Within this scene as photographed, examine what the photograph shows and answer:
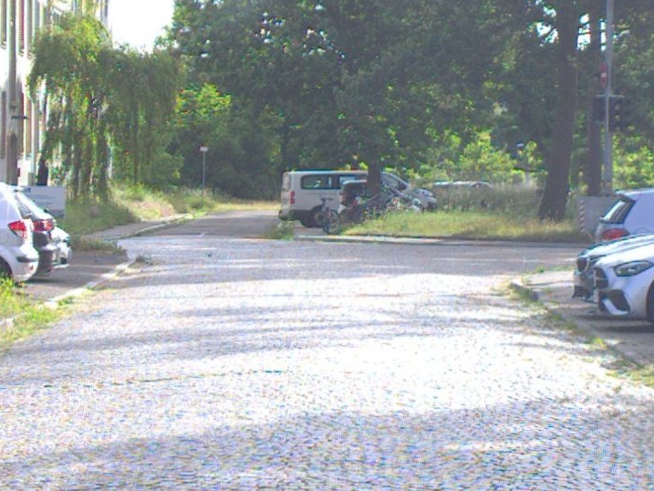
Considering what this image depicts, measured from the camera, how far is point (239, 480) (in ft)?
50.8

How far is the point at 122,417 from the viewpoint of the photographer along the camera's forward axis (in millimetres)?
19731

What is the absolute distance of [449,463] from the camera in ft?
54.7

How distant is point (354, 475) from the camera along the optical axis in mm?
16018

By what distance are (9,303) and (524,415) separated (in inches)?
466

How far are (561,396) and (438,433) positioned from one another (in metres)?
3.55

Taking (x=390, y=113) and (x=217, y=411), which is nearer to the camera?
(x=217, y=411)

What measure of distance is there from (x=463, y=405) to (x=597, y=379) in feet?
13.8

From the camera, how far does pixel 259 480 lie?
50.7 ft

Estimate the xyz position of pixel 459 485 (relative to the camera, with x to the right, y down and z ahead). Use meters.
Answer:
(0.66, 1.19, 15.60)

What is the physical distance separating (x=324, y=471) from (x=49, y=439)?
251 cm

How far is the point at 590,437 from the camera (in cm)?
1882

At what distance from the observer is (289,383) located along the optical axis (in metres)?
22.6

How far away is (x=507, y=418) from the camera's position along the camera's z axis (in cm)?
2017

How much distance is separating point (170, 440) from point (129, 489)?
266 centimetres

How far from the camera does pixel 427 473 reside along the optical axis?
635 inches

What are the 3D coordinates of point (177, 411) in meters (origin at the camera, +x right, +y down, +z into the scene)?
(-0.96, 1.06, 20.12)

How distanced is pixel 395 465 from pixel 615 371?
31.8 ft

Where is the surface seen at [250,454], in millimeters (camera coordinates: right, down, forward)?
(-415, 1123, 16906)
